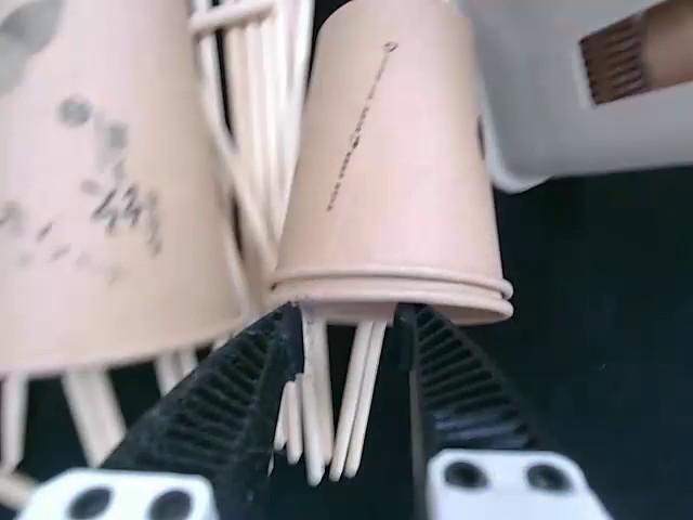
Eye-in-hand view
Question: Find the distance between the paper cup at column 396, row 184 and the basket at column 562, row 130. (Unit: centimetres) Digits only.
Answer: 8

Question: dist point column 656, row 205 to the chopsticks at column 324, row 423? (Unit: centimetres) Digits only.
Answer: 20

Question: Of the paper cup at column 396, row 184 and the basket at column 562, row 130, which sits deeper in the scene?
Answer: basket

